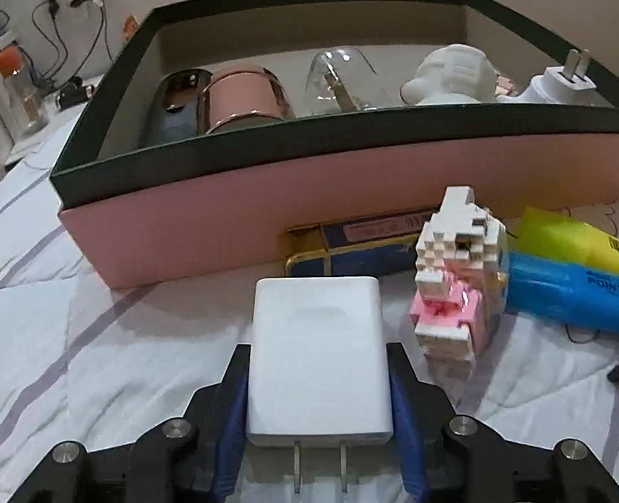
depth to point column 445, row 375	11 centimeters
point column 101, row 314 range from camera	13 centimeters
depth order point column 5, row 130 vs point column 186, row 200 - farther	point column 5, row 130
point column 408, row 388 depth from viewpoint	9 centimeters
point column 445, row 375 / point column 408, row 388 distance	3 centimeters
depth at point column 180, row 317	13 centimeters
